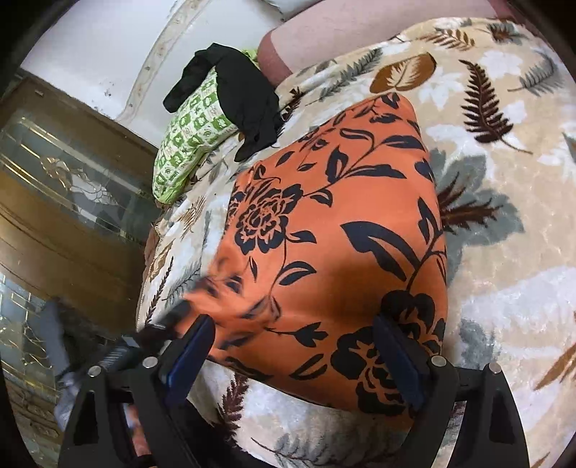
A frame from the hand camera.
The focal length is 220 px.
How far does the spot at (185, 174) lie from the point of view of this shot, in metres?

Around 0.591 metres.

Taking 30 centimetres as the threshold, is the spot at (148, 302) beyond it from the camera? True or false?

true

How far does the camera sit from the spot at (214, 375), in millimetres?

231 millimetres.

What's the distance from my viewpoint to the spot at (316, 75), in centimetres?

It's roughly 36.9 centimetres from the lens.

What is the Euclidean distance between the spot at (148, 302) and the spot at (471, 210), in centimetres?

Estimated: 67.7 centimetres.

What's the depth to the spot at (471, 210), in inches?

Somewhere near 5.2 inches.

